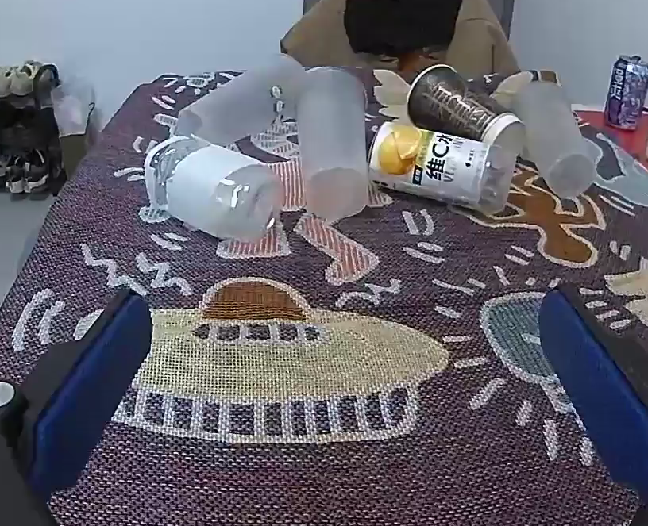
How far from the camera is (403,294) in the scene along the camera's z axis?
1.141 feet

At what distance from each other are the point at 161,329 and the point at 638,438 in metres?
0.28

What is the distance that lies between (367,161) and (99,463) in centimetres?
34.1

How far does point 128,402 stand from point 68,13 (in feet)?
6.19

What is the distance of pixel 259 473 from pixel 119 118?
46.4 centimetres

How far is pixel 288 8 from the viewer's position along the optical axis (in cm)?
169.1

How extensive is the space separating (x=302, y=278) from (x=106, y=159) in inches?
9.99

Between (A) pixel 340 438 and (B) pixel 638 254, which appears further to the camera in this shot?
(B) pixel 638 254

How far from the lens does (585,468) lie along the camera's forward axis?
22.9cm

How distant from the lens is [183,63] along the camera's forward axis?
5.797ft

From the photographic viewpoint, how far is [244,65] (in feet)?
5.93

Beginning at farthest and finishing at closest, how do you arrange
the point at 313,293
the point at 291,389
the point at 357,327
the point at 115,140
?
the point at 115,140
the point at 313,293
the point at 357,327
the point at 291,389

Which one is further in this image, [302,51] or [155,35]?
[155,35]

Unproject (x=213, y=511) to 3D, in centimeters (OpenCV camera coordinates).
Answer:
(-5.4, 12.5, 21.5)

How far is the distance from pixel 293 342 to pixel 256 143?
1.012ft

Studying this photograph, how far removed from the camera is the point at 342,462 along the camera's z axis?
24.2cm

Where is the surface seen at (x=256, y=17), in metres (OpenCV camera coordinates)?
(-0.269, -0.932, 1.699)

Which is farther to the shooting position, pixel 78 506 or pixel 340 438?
pixel 340 438

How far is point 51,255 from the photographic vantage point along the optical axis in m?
0.33

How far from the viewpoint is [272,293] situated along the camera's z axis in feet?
1.13

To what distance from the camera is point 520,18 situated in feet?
5.67

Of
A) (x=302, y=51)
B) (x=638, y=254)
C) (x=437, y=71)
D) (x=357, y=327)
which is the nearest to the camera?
(x=357, y=327)

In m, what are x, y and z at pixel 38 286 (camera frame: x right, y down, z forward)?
(-0.201, 0.027, 0.306)
